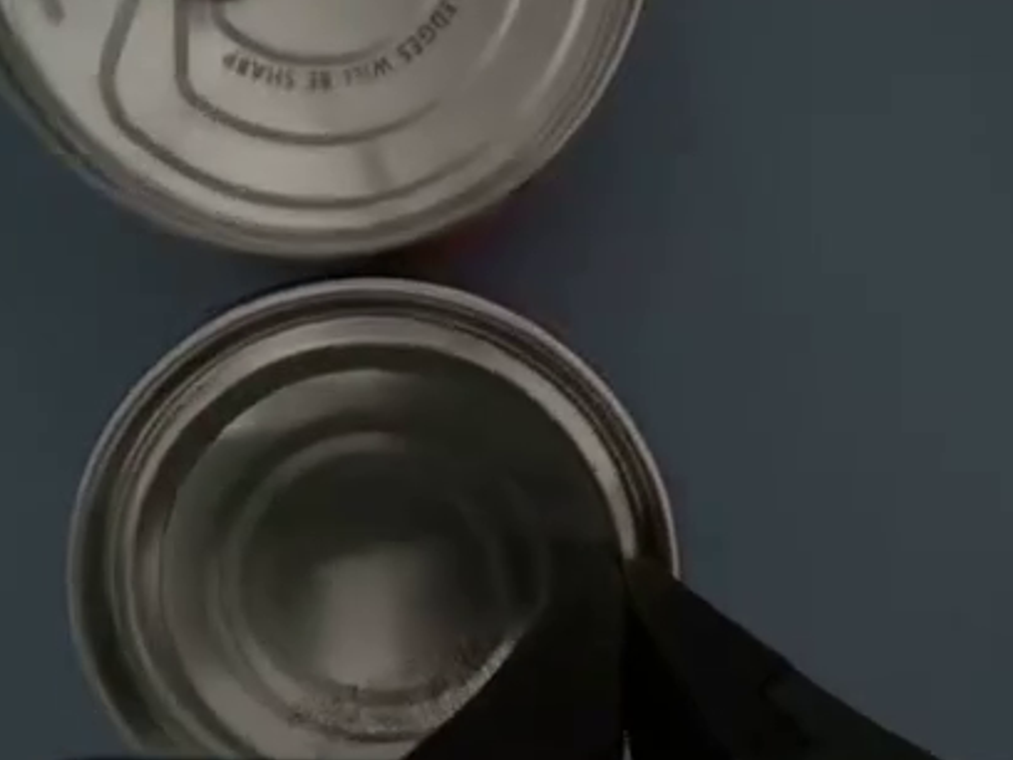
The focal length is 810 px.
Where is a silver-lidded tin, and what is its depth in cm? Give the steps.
Position in the image: (366, 455)
Edges: (94, 685), (572, 354)
Size in pixels = √((572 - 94)² + (685 - 354)²) = 581 px
Real size ≈ 7.7 cm
Distance from the camera = focal length × real size / size in pixels = 810 × 7.7 / 581 = 10.7 cm
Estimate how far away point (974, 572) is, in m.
0.144
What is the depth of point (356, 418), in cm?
11.4
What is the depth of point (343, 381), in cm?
11.1
